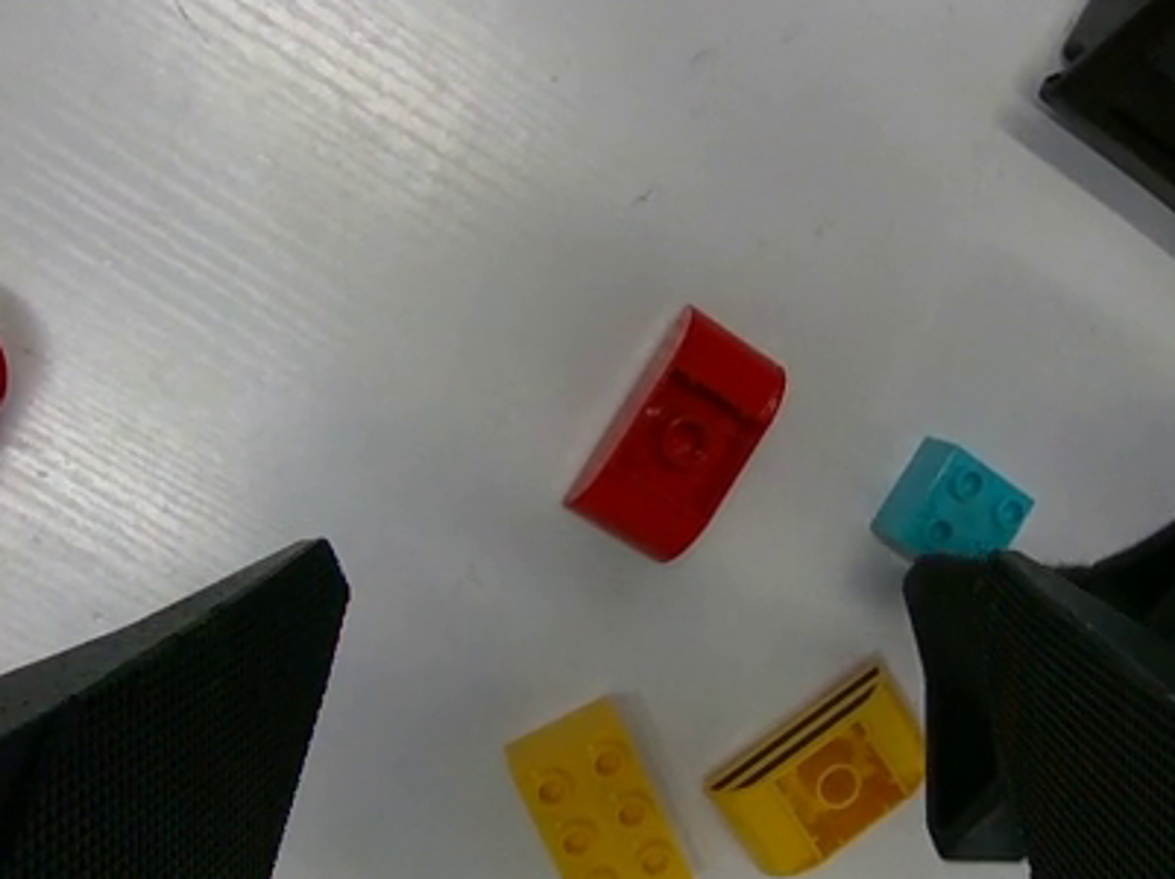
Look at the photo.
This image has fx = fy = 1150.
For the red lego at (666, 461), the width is 0.03 m.
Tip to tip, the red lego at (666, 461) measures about 0.06 m.
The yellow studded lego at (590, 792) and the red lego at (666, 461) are 0.09 m apart.
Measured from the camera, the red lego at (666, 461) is 0.29 m away.
